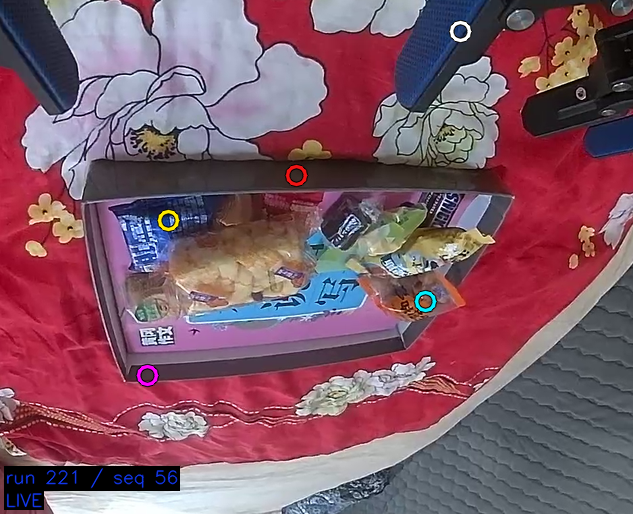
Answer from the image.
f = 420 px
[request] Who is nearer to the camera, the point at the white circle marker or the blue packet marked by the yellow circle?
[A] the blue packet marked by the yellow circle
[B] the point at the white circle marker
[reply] B
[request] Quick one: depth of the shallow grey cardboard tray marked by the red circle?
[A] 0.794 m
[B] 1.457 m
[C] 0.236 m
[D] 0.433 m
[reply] C
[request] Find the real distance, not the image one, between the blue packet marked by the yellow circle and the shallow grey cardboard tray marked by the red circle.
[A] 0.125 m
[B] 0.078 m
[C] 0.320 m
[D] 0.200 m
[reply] B
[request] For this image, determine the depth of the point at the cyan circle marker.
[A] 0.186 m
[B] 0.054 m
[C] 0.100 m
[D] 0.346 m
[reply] D
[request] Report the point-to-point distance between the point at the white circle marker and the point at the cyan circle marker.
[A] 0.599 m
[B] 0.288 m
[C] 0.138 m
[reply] B
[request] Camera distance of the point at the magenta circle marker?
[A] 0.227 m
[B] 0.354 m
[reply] B
